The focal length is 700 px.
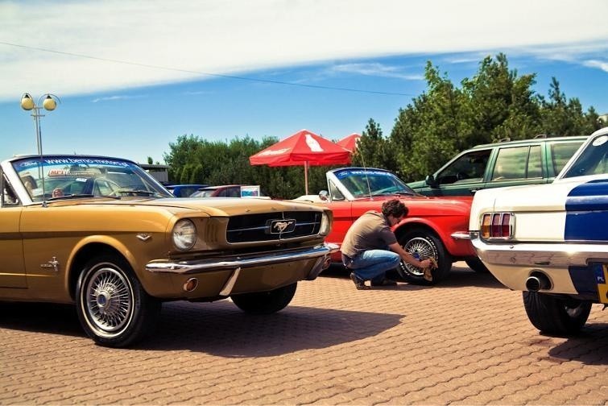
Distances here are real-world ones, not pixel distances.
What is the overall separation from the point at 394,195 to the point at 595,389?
611 cm

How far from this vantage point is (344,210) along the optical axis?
10141 millimetres

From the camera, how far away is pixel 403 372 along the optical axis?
15.9ft

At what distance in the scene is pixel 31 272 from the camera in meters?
6.23

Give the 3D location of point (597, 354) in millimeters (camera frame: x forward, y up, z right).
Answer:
(5262, -1135, 2192)

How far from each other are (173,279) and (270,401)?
1440mm

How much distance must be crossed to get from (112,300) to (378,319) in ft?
8.43

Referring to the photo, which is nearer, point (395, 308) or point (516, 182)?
point (395, 308)

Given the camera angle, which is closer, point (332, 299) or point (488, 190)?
point (488, 190)

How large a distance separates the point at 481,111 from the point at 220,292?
1671cm

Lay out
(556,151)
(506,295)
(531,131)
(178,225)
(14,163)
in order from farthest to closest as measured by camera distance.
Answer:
(531,131), (556,151), (506,295), (14,163), (178,225)

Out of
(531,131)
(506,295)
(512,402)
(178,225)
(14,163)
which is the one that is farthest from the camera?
(531,131)

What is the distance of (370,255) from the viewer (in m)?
8.91

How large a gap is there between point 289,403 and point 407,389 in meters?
0.78

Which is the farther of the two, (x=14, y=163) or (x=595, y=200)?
(x=14, y=163)

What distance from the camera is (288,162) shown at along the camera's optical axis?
17.5 meters

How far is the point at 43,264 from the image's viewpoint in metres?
6.12

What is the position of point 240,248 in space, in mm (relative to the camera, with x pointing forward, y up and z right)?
(5645, -365, -510)

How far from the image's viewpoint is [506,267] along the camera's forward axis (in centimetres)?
498

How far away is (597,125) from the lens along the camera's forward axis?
1669 cm

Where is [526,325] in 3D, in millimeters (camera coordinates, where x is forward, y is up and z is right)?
(6363, -1110, 2010)

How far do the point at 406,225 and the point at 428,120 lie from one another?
574 inches

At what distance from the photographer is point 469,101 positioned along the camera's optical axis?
71.7 ft
